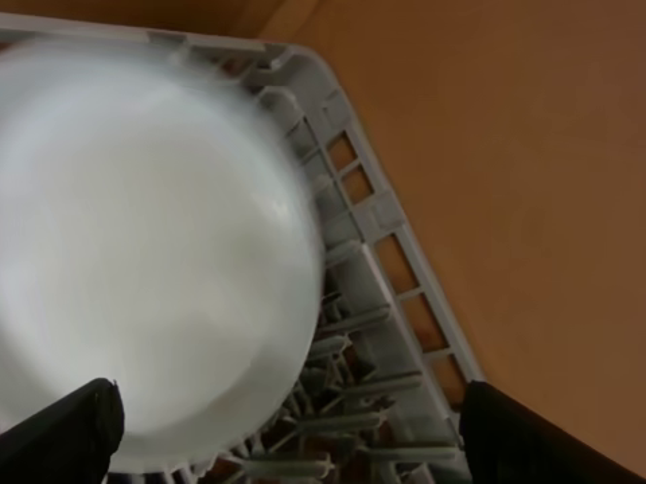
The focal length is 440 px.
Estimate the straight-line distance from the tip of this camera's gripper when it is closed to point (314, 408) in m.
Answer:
0.254

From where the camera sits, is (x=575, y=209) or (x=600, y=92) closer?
(x=600, y=92)

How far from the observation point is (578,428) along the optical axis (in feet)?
1.031

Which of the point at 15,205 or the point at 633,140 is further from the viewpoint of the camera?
the point at 633,140

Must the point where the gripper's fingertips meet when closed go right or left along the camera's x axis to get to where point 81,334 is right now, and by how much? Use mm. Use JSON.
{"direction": "left", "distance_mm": 110}

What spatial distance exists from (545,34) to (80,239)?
0.941 ft

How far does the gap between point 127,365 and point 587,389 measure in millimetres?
291

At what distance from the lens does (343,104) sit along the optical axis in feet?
1.175

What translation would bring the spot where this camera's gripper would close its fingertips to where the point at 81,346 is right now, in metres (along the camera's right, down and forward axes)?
(-0.109, 0.016, 0.108)

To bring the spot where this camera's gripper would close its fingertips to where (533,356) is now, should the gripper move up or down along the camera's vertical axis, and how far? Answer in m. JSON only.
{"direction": "down", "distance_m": 0.047}

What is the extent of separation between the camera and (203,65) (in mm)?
295

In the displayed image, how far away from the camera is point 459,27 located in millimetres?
297

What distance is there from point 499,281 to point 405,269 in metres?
0.072

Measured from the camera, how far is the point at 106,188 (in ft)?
0.665

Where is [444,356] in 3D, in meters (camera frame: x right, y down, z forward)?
(0.097, 0.092, 0.358)

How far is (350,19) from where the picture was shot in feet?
1.127

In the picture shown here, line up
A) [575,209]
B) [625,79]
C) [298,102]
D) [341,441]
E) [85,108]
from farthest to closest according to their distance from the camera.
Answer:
1. [298,102]
2. [341,441]
3. [575,209]
4. [625,79]
5. [85,108]

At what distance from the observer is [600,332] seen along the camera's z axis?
0.953 feet

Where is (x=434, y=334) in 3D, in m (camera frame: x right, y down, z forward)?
(0.089, 0.074, 0.360)

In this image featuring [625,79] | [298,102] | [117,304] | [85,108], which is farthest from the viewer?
[298,102]

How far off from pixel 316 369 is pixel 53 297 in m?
0.203

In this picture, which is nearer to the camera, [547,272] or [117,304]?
[117,304]

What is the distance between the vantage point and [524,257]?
308 mm

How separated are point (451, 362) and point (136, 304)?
0.252 m

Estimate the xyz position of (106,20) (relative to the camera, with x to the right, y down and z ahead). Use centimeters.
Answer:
(-15.8, -16.3, 30.6)

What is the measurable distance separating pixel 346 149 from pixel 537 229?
0.157m

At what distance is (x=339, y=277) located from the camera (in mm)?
387
